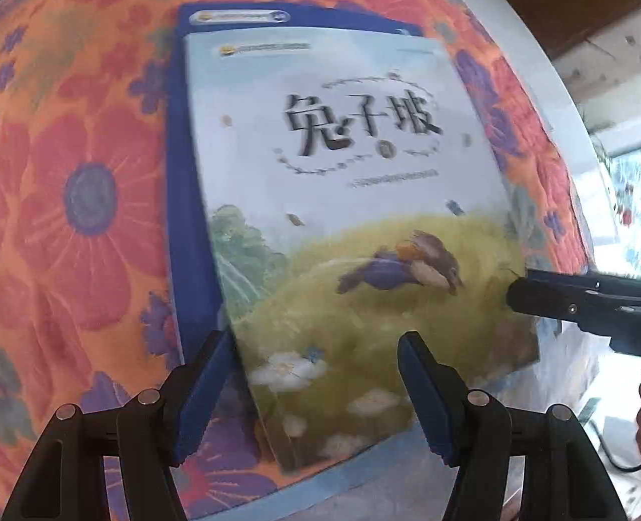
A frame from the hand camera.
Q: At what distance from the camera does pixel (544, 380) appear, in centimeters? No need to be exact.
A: around 18 centimeters
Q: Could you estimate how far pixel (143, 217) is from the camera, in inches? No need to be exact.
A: around 4 inches
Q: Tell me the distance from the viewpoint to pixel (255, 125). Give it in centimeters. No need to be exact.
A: around 13 centimeters
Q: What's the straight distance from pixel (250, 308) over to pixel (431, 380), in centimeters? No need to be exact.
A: around 7 centimeters
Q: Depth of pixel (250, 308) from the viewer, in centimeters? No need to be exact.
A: around 12 centimeters
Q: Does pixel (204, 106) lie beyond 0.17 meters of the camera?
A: no
